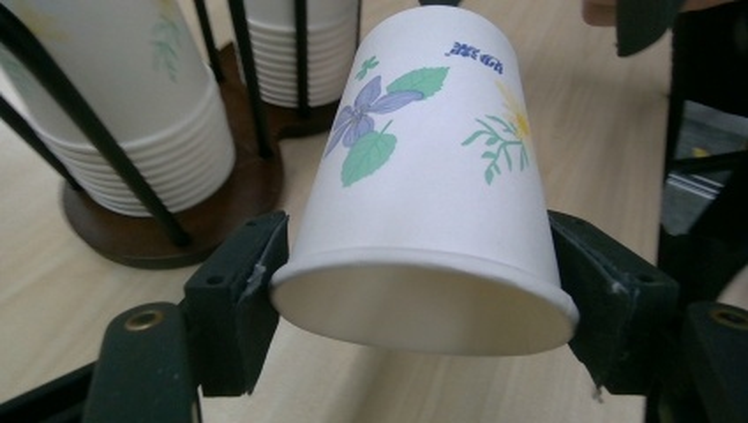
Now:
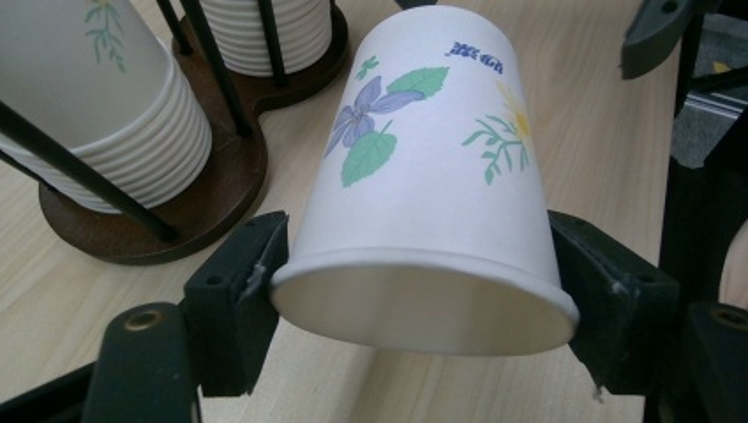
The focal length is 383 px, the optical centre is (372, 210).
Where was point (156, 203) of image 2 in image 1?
[178, 208]
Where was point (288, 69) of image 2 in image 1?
[312, 103]
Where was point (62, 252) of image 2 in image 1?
[73, 249]
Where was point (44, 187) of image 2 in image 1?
[69, 184]
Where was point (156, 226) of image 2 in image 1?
[172, 230]
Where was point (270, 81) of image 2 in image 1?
[295, 112]
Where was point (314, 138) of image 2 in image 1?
hidden
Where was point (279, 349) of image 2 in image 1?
[279, 364]
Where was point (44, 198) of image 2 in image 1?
[66, 195]
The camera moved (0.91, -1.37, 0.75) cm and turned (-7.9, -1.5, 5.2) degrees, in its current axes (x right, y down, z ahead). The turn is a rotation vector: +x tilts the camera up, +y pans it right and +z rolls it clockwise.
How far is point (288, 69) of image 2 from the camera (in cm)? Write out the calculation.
Match in image 1: (312, 103)
Lens distortion: small
Without the rotation = (312, 103) rotated by (7.9, 1.5, -5.2) degrees = (307, 50)
Shift in x = 307 - 288 = 19 px
Pixels from centre = 307 - 372 = -65 px
Depth = (focal length · move right - pixels from centre · move ahead) / shift = (383 · 0.91 - (-65) · 0.75) / 19 = (348.53 - (-48.75)) / 19 = 397.28 / 19 = 20.9 cm
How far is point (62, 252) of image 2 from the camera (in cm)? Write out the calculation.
Match in image 1: (73, 249)
Lens distortion: small
Without the rotation = (73, 249) rotated by (7.9, 1.5, -5.2) degrees = (94, 222)
Shift in x = 94 - 62 = 32 px
Pixels from centre = 94 - 372 = -278 px
Depth = (focal length · move right - pixels from centre · move ahead) / shift = (383 · 0.91 - (-278) · 0.75) / 32 = (348.53 - (-208.5)) / 32 = 557.03 / 32 = 17.4 cm
